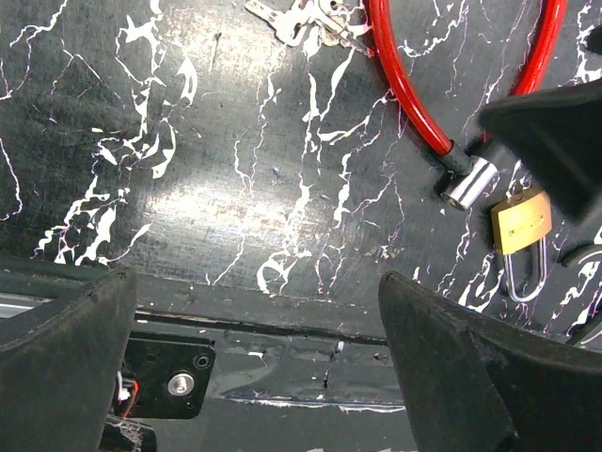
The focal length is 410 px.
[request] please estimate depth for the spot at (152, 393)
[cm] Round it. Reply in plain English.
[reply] It's 31 centimeters away.
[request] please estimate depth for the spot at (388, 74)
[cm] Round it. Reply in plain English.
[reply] It's 29 centimeters away.
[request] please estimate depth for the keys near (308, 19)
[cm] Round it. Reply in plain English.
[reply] It's 27 centimeters away.
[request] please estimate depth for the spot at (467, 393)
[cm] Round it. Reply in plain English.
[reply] It's 9 centimeters away.
